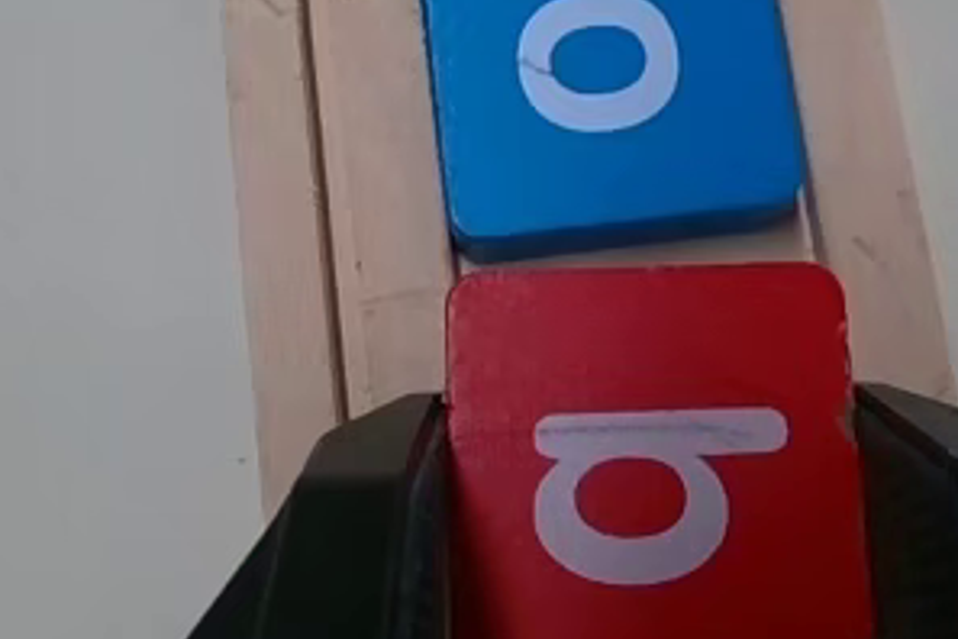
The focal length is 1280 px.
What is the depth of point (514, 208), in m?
0.112
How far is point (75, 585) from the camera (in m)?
0.117
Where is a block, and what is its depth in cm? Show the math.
Position in the image: (653, 456)
Edge pixels: (454, 478), (860, 466)
Size in the image = √((860 - 454)² + (478 - 466)²) = 406 px
Actual size ≈ 3.0 cm
Distance = focal length · actual size / size in the image = 1280 · 3.0 / 406 = 9.5 cm
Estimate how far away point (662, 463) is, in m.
0.094
